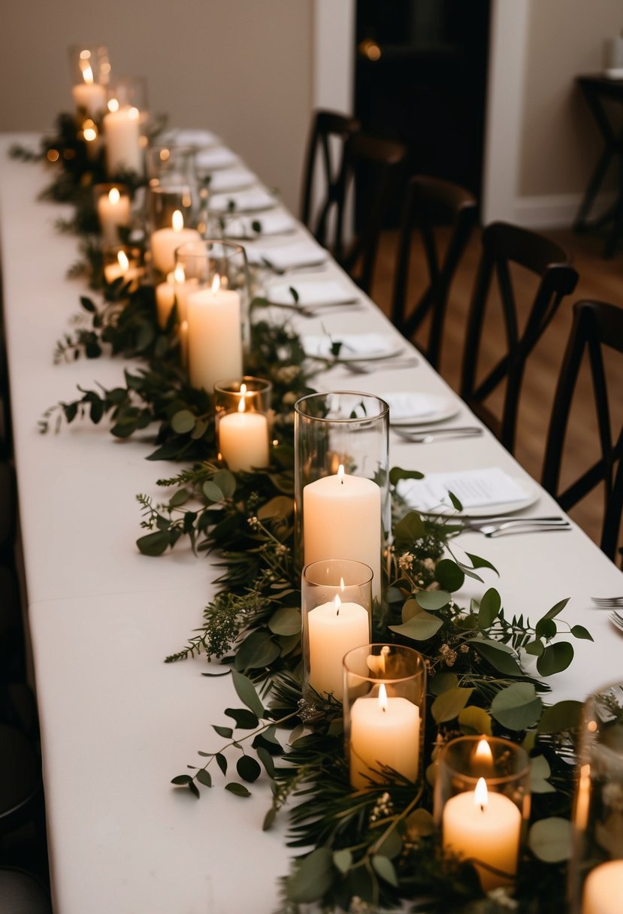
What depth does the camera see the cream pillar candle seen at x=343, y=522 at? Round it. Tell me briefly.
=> The camera is separated from the cream pillar candle seen at x=343, y=522 by 78 in.
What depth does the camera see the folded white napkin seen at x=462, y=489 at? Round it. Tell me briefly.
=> The camera is separated from the folded white napkin seen at x=462, y=489 by 94 in.
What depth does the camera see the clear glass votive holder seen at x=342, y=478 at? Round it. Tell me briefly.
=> The camera is separated from the clear glass votive holder seen at x=342, y=478 by 79 in.
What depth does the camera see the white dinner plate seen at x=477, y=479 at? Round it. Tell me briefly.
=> The camera is separated from the white dinner plate seen at x=477, y=479 by 95 in.
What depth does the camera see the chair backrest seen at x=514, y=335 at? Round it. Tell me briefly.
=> The camera is separated from the chair backrest seen at x=514, y=335 by 123 in.
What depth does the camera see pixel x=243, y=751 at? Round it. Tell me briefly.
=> The camera is separated from pixel x=243, y=751 by 72 in.
